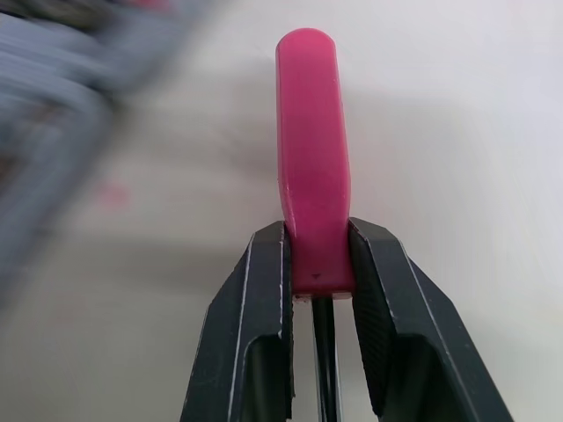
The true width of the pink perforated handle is 1.9cm.
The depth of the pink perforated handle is 9.1cm.
